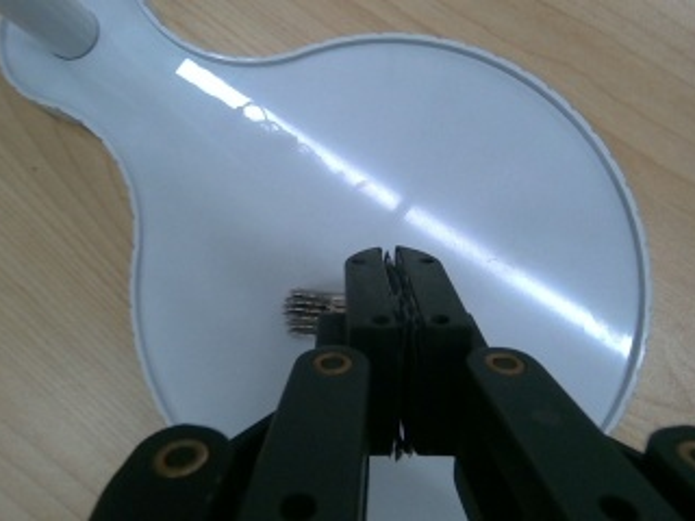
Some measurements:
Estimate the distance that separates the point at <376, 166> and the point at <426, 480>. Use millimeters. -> 104 mm.
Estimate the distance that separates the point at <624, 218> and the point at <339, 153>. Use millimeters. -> 95 mm.
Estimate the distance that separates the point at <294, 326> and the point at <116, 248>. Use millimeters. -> 77 mm.
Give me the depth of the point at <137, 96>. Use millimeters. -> 169 mm.
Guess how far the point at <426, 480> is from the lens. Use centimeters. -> 14.9 cm.
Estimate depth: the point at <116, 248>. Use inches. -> 7.0 in.
